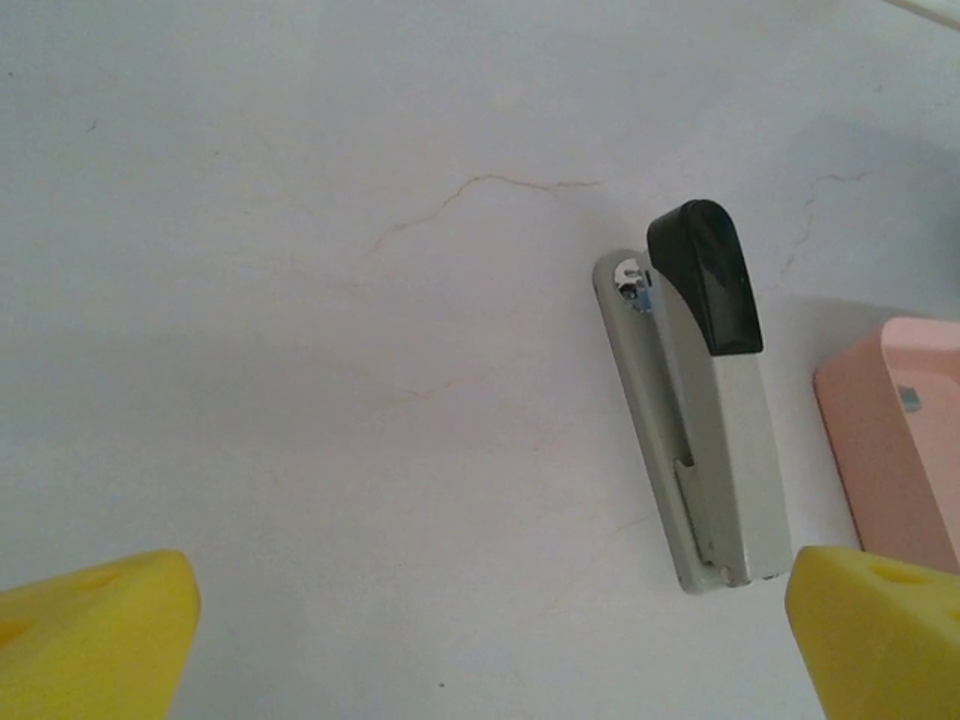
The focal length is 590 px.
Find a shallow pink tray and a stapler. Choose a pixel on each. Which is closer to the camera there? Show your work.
Shallow pink tray: pixel (888, 393), depth ≈ 25.5 cm
Stapler: pixel (678, 308), depth ≈ 22.8 cm
Depths: 22.8 < 25.5
Closer to the camera: stapler
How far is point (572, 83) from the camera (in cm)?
32.3
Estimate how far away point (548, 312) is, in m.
0.258
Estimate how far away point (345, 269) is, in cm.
23.2
